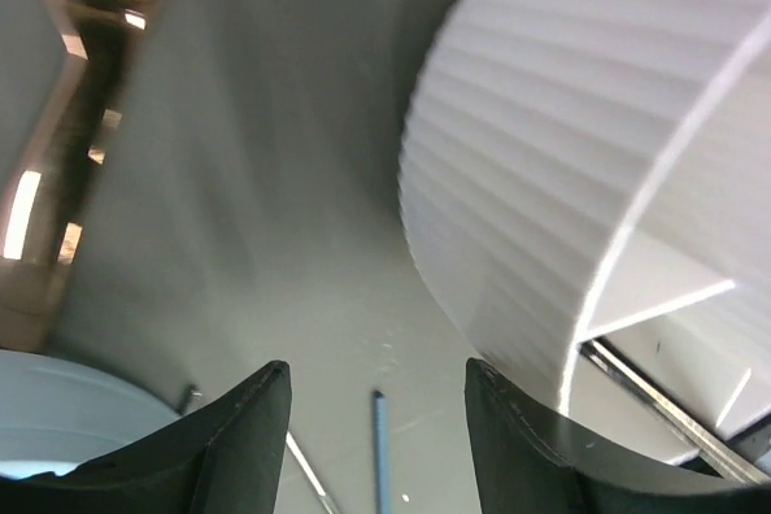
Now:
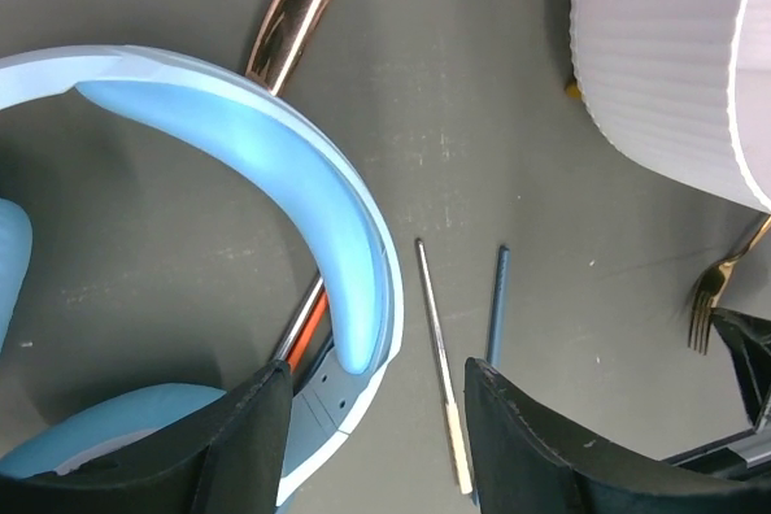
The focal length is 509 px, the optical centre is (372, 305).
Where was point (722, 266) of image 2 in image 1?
hidden
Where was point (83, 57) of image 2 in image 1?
out of view
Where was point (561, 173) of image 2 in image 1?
[433, 312]
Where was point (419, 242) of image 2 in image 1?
hidden
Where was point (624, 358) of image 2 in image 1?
hidden
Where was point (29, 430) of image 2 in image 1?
out of view
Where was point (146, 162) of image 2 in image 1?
out of view
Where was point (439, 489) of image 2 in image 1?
out of view
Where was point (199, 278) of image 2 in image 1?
out of view
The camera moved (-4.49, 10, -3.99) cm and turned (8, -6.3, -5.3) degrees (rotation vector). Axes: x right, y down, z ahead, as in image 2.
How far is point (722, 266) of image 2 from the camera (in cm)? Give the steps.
Same point in image 1: hidden, so can't triangulate
Depth by eye ≈ 30.8 cm
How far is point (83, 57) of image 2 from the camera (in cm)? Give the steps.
Same point in image 1: out of view, so can't triangulate
Depth by eye ≈ 13.1 cm
